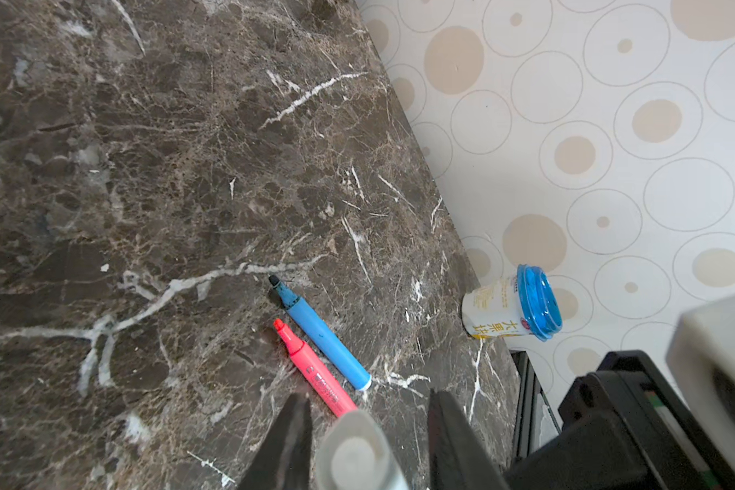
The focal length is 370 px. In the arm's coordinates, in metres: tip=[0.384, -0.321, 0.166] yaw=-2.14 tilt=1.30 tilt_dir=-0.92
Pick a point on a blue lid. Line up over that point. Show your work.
Blue lid: pixel (538, 303)
Spot straight below the gripper: (112, 455)
Offset right in the image ≈ 0.399 m
Offset up in the image ≈ 0.174 m
Image right, in the arm's axes = (cos(yaw), sin(yaw)) = (cos(-2.14), sin(-2.14)) = (-0.539, -0.842)
Image up, in the arm's axes = (-sin(yaw), cos(yaw)) = (0.842, -0.539)
Move = offset right × image right + offset up × image up = 0.399 × (-0.539, -0.842) + 0.174 × (0.842, -0.539) = (-0.069, -0.430) m
New position = tip + move = (0.384, -0.321) + (-0.069, -0.430) = (0.315, -0.751) m
Length of the move = √((-0.069)² + (-0.430)²) = 0.436 m
Lined up before moving (within 0.02 m)? 0.436 ≥ 0.02, so no
